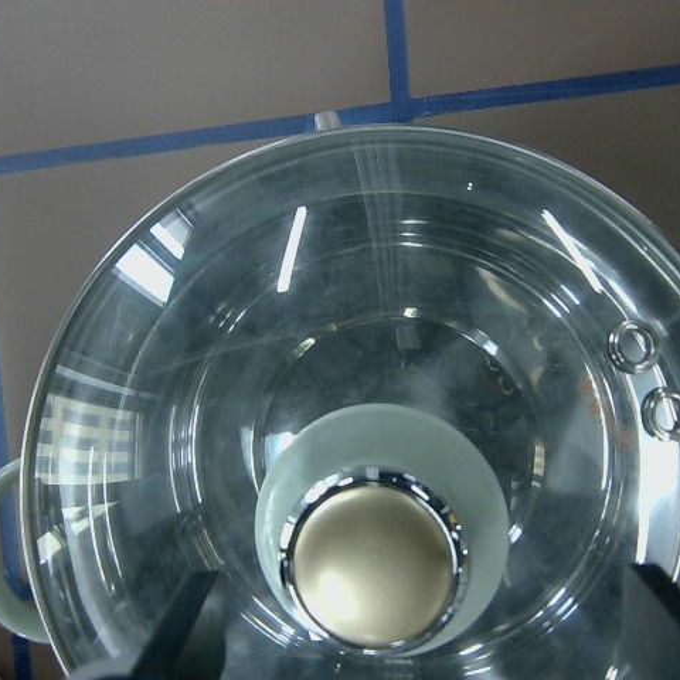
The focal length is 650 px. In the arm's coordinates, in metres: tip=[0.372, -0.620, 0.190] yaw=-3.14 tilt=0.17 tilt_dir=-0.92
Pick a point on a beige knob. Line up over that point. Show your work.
Beige knob: pixel (373, 553)
Going straight down, the gripper lands at: (418, 581)
Gap right in the image ≈ -0.009 m
Gap up in the image ≈ 0.010 m
Image right, in the arm's axes = (cos(yaw), sin(yaw)) = (cos(-3.14), sin(-3.14)) = (-1.000, -0.002)
Image up, in the arm's axes = (-sin(yaw), cos(yaw)) = (0.002, -1.000)
Move = gap right * image right + gap up * image up = -0.009 * (-1.000, -0.002) + 0.010 * (0.002, -1.000) = (0.009, -0.010) m
Target = tip + move = (0.372, -0.620) + (0.009, -0.010) = (0.381, -0.630) m
Distance to move = sqrt(0.009^2 + (-0.010)^2) = 0.013 m
Lined up before the move (within 0.02 m)? 0.013 < 0.02, so yes
